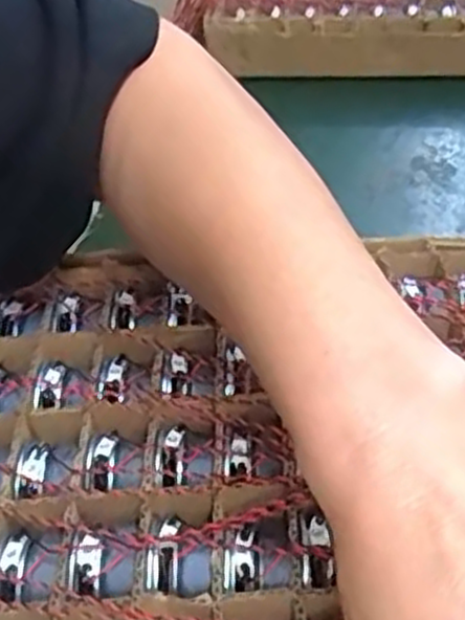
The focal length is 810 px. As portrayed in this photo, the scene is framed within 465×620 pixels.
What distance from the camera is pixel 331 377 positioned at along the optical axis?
0.23 meters

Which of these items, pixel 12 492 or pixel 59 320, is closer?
pixel 12 492

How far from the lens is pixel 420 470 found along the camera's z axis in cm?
20.5

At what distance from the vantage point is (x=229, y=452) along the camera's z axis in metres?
0.30

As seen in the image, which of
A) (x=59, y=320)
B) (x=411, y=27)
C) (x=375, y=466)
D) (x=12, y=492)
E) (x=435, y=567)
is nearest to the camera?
(x=435, y=567)

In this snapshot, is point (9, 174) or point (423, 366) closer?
point (423, 366)

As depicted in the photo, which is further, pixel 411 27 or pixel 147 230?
pixel 411 27

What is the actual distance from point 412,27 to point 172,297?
34.7 cm

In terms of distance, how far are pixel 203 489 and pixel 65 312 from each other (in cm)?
12.1

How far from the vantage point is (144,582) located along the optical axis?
0.881 feet

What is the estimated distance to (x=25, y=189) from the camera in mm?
307

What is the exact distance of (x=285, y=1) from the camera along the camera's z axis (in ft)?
2.14

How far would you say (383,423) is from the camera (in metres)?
0.21

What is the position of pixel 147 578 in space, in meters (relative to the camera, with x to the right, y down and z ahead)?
(-0.028, 0.089, 0.269)

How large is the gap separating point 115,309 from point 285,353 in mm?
149

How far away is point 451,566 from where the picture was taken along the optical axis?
0.616 feet

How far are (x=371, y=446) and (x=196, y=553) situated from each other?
0.09m

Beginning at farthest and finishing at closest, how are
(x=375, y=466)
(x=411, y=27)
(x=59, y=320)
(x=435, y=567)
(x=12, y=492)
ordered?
(x=411, y=27) → (x=59, y=320) → (x=12, y=492) → (x=375, y=466) → (x=435, y=567)

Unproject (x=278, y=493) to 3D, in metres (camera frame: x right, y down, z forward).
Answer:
(0.016, 0.064, 0.285)

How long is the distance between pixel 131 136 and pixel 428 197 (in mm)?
252

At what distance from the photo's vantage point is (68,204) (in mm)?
335

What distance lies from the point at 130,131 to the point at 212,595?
0.553ft

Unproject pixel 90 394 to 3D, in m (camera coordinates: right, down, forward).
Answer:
(-0.058, 0.034, 0.333)
